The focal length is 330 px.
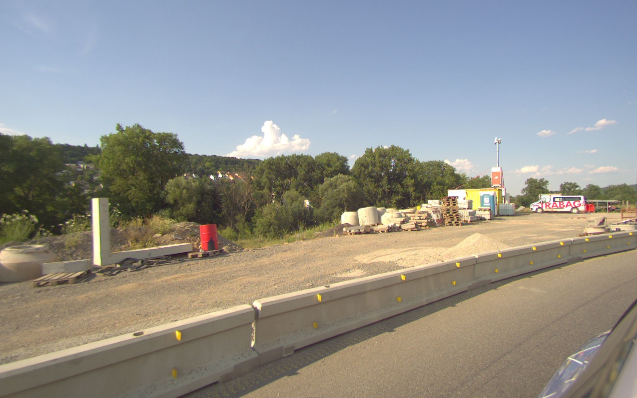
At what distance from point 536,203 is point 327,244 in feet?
123

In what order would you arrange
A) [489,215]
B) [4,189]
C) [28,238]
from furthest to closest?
[4,189] → [489,215] → [28,238]

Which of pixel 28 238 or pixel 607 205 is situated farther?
pixel 607 205

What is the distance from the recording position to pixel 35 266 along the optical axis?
27.1ft

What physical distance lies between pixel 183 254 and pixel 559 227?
18.6m

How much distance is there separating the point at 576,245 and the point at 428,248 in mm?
3367

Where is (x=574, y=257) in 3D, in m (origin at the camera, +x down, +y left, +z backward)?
(1.36, -5.87, -7.44)

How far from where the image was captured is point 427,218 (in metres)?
18.7

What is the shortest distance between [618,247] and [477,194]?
25877 millimetres

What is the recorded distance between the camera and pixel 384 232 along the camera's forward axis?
52.1 feet

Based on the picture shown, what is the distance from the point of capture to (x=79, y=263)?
26.9 feet

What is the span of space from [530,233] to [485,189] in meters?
19.6

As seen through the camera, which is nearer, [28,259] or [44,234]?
[28,259]

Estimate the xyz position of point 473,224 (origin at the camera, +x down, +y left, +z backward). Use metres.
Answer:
(1.67, -9.62, -19.83)

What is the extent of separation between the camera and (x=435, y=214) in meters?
20.0

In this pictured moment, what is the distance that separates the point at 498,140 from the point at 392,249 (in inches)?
1364

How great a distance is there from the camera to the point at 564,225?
722 inches

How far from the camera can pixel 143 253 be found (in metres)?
9.91

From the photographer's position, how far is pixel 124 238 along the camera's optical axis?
1125 centimetres

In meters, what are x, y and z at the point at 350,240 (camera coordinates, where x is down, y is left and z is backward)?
(1.71, -1.44, -12.91)

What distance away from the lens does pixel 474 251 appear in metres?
7.49

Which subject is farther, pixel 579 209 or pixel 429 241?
pixel 579 209

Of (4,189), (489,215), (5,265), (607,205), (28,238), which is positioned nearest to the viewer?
(5,265)
